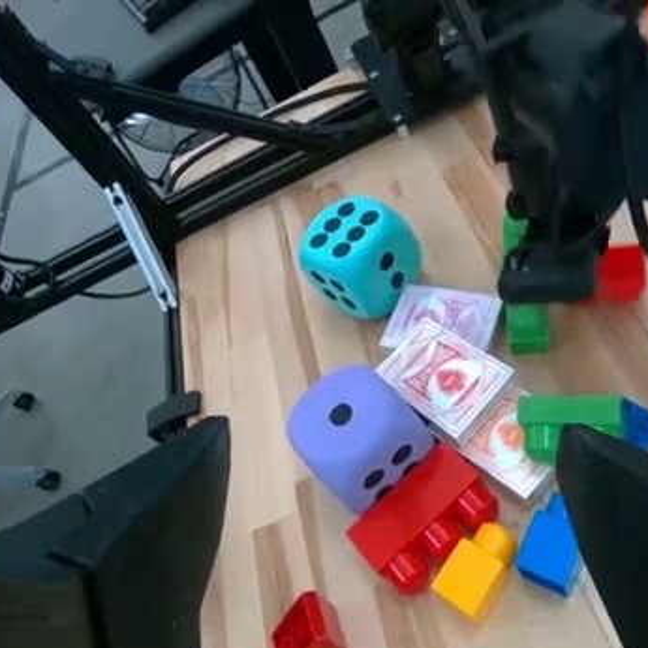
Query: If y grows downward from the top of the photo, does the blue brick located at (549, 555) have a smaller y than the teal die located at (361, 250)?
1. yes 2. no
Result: 2. no
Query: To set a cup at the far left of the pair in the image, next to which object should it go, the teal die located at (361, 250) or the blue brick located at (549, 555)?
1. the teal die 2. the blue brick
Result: 1. the teal die
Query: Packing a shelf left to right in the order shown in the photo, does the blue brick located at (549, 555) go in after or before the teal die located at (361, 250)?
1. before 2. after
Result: 2. after
